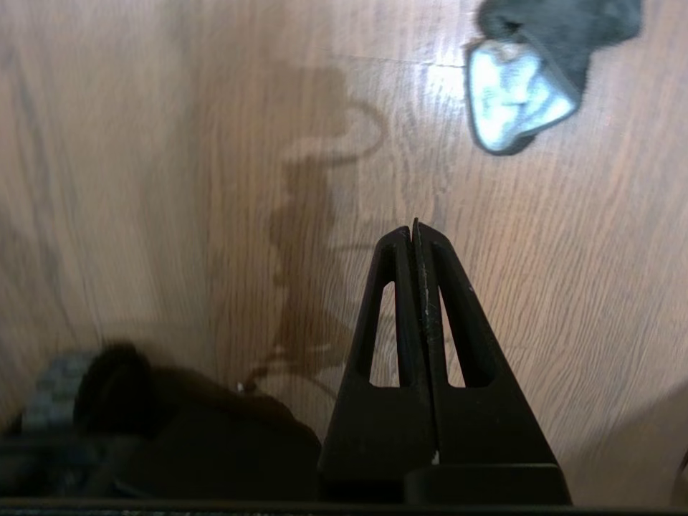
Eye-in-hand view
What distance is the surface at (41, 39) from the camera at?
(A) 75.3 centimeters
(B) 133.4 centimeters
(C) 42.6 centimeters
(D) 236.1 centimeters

(C) 42.6 centimeters

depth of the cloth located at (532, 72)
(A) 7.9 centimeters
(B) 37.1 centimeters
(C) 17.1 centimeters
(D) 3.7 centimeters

(B) 37.1 centimeters

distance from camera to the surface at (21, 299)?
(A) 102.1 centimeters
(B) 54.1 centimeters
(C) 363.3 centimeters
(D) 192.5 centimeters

(B) 54.1 centimeters

